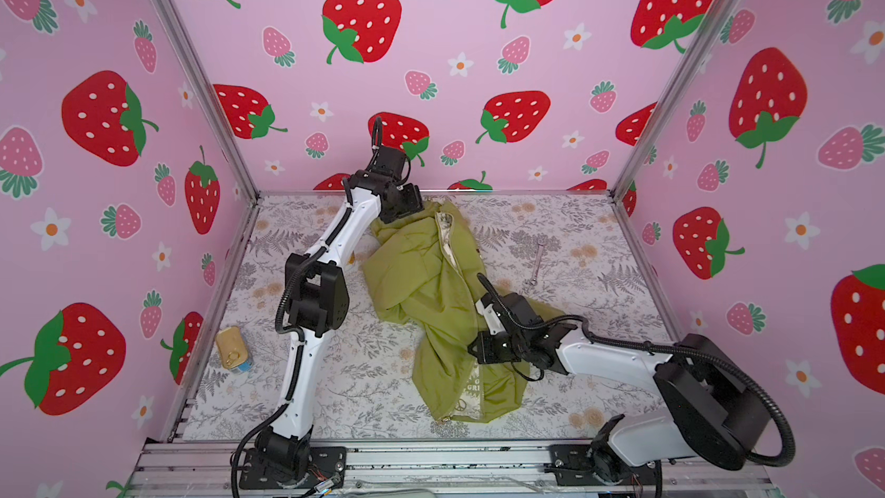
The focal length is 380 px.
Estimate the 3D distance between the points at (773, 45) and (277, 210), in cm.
123.8
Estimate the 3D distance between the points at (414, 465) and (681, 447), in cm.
47.8
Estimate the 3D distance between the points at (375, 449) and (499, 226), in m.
0.683
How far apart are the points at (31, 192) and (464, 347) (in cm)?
81.5
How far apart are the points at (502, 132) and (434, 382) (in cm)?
70.5
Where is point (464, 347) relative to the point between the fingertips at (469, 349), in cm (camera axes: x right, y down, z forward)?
-1.2, -0.5, -0.1
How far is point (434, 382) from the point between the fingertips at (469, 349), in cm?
11.3
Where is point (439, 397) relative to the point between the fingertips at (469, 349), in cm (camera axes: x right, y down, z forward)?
-7.4, 8.1, -6.9
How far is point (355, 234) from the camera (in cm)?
67.9
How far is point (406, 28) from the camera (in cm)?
89.7
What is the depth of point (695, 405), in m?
0.439
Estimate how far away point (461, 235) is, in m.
1.003
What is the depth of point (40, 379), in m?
0.578
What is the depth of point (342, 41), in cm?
90.7
